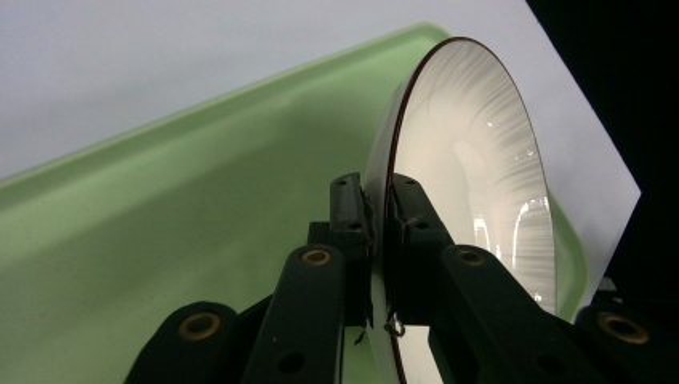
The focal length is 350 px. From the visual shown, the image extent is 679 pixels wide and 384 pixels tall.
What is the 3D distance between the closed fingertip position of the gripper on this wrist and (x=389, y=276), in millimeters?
35

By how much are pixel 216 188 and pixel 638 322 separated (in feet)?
0.545

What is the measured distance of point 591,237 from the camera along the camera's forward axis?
1.137ft

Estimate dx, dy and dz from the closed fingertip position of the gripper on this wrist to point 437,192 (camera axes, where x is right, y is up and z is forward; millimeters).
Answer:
(43, 7, 72)

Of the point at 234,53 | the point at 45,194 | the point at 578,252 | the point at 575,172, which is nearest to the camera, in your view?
the point at 45,194

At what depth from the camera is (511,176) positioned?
0.210 metres

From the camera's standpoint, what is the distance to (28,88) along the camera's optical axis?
0.499 feet

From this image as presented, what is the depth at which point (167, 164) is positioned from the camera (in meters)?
0.168

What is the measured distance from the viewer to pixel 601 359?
53 millimetres

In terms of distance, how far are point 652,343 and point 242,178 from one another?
0.168 meters

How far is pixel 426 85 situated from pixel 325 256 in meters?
0.111

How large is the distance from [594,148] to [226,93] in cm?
41.5

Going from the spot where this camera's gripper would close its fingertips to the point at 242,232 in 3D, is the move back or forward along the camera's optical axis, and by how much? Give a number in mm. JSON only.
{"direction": "forward", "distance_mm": 65}

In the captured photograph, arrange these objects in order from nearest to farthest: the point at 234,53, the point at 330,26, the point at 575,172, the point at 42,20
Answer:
the point at 42,20, the point at 234,53, the point at 330,26, the point at 575,172

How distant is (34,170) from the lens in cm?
13.5

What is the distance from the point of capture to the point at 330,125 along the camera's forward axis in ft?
0.732

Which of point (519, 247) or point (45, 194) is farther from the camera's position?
point (519, 247)

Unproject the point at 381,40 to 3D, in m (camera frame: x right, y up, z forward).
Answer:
(0.031, 0.112, 0.256)

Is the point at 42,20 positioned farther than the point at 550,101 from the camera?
No

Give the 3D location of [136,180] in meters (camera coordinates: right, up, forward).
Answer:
(-0.094, 0.006, 0.160)

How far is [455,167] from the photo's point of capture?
19.6cm

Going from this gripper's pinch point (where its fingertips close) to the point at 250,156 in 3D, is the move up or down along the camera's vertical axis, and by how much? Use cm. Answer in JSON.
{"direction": "up", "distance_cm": 2.7}

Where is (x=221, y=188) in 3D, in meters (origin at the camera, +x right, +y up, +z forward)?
(-0.061, 0.002, 0.179)

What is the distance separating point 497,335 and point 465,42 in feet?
0.437

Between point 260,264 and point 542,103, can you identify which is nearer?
point 260,264

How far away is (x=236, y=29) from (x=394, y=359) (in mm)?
207

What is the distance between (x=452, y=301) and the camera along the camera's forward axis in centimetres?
6.6
